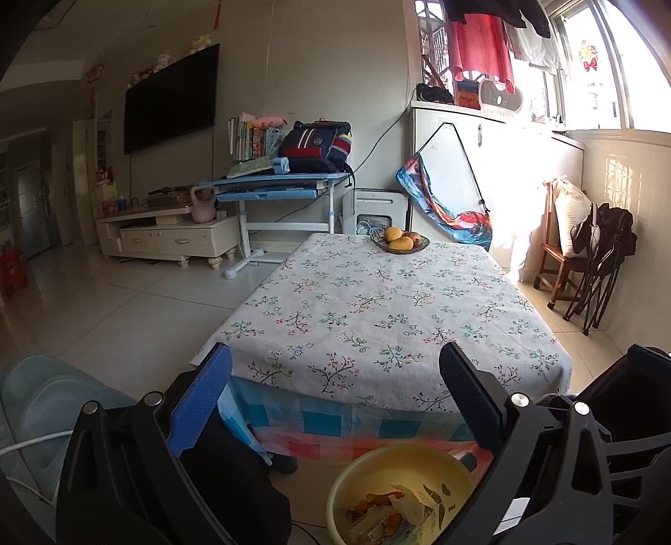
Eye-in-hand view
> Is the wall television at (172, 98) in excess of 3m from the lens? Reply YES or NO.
NO
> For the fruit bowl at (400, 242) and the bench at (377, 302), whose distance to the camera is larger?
The fruit bowl is the farther one.
